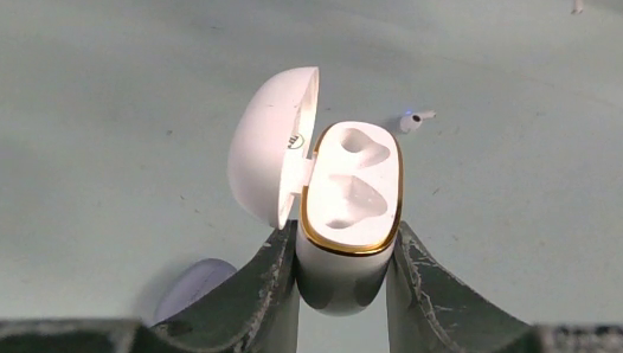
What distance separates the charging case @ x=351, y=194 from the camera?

It's about 12.0 cm away.

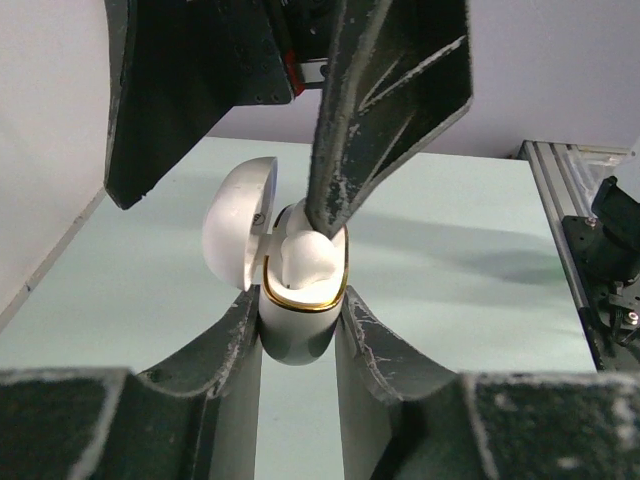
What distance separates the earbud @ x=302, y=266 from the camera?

It's about 10.6 cm away.

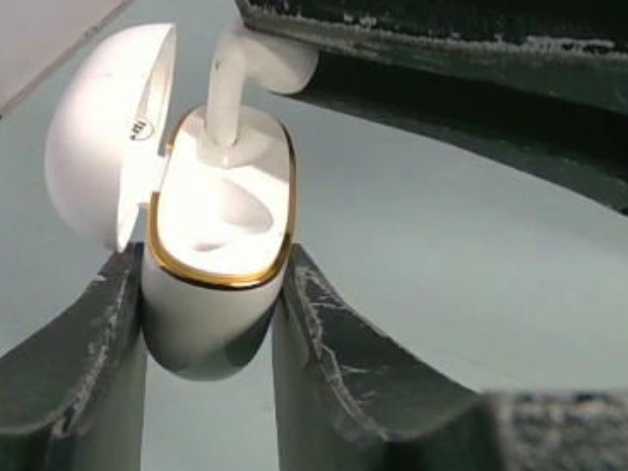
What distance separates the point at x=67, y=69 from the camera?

It's about 66.8 cm away.

